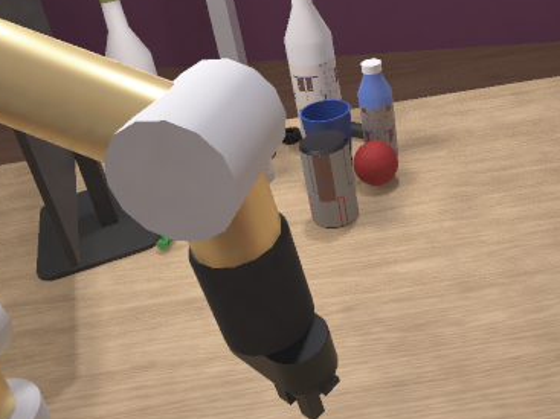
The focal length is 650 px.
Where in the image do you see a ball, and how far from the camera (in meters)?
(376, 163), 0.917 meters

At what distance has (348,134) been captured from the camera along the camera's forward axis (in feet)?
3.103

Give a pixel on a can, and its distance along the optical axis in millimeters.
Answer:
(328,179), 843 millimeters

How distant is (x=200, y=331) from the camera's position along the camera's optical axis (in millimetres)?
774

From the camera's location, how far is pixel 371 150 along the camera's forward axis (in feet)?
3.027

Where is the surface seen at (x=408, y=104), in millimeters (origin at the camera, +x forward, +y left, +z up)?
(1173, -236, 194)

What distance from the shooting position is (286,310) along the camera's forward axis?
430 mm

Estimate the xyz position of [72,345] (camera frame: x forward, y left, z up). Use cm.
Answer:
(79.9, 23.8, -15.5)

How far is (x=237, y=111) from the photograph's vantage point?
0.360 meters

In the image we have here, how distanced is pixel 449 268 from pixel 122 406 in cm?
39.0

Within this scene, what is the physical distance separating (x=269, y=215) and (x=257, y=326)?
76mm

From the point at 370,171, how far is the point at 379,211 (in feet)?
0.197

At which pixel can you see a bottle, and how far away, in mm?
(308,46), 990 mm

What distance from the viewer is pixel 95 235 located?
974 mm

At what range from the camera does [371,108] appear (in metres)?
0.964

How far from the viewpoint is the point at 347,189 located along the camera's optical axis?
2.824 feet
